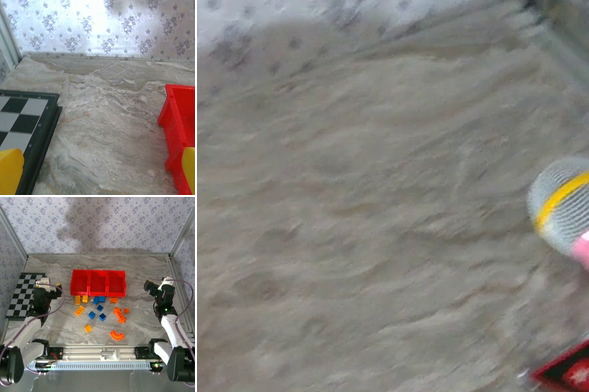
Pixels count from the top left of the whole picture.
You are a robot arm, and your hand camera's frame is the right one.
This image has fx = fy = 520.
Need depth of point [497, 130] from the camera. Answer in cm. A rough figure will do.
40
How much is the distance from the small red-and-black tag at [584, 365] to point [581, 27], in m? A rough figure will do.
0.34
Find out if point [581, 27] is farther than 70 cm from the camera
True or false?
False
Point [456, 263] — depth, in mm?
323
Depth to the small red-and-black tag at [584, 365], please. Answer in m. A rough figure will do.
0.26
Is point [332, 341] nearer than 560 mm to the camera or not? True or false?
True
